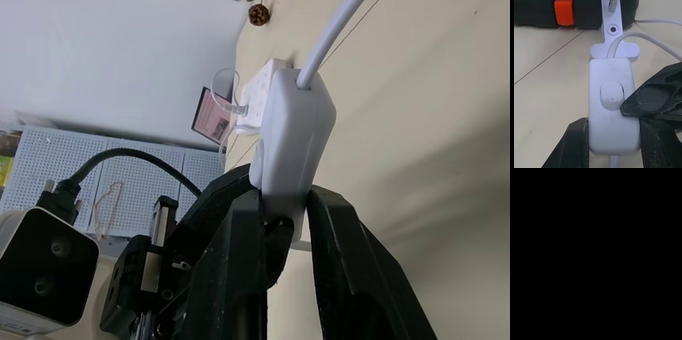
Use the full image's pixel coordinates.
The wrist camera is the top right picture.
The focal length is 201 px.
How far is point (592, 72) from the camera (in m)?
0.105
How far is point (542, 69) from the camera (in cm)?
29.0
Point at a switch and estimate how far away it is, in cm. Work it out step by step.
Position in the image: (612, 105)
Edge pixels: (600, 96), (623, 96)
Size in the image = 623 − 600 = 23 px
Physical size ≈ 1.1 cm
Distance from the camera = focal length × physical size / size in the image = 201 × 1.1 / 23 = 9.6 cm
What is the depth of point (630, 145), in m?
0.084
